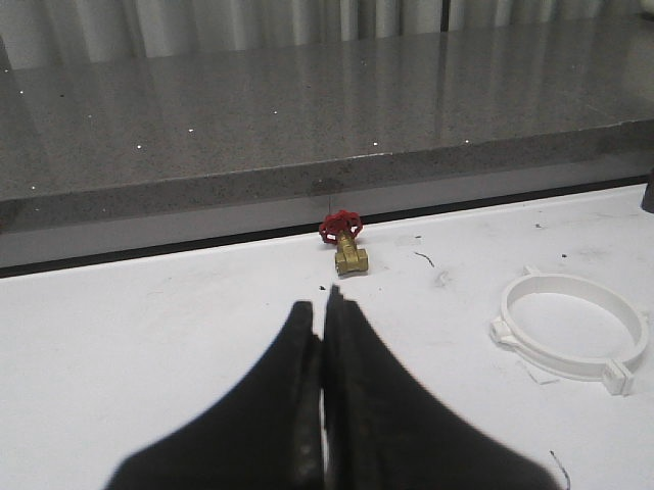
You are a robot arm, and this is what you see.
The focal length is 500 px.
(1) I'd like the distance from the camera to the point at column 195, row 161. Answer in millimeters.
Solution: 603 millimetres
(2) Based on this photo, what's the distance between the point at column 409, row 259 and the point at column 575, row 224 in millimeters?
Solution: 218 millimetres
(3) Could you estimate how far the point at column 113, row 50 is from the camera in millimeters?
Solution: 1065 millimetres
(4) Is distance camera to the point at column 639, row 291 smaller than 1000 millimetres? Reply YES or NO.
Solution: YES
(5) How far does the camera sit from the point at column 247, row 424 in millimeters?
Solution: 70 millimetres
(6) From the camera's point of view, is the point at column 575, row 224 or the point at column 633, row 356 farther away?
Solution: The point at column 575, row 224
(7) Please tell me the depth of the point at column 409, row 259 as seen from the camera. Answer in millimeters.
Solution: 570 millimetres
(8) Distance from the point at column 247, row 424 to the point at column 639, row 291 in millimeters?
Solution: 543 millimetres
